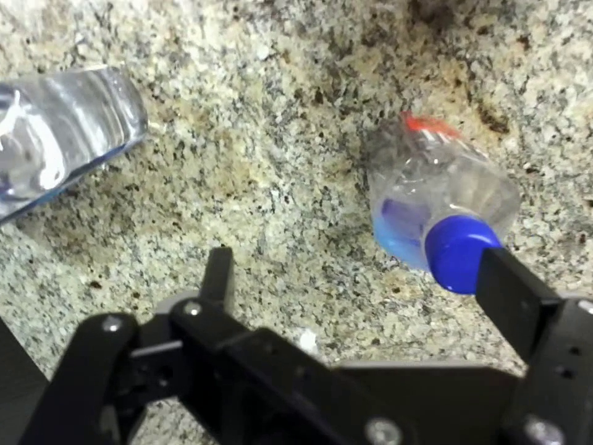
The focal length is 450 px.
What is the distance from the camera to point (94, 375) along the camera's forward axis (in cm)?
8.8

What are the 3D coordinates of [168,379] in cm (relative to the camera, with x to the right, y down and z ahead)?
(-3.3, 4.0, 11.4)

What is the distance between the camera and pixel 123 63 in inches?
13.83

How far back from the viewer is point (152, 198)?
15.49 inches

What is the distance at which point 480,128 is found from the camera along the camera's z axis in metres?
0.34

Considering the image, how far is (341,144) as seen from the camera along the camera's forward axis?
35.7 cm

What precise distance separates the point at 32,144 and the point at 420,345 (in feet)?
1.12

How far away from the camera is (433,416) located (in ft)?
0.28

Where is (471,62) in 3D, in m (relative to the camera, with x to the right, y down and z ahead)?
(0.122, -0.113, 0.325)

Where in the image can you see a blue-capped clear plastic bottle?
(435, 185)

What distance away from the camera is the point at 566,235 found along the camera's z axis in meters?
0.37

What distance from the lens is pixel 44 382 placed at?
5.564 feet

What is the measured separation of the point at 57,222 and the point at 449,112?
1.156 feet

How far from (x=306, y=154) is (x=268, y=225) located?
0.07 m

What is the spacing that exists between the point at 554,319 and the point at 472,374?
0.097 ft

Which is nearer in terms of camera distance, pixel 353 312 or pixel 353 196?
pixel 353 196

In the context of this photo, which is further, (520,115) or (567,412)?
(520,115)

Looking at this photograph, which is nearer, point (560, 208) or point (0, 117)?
point (0, 117)
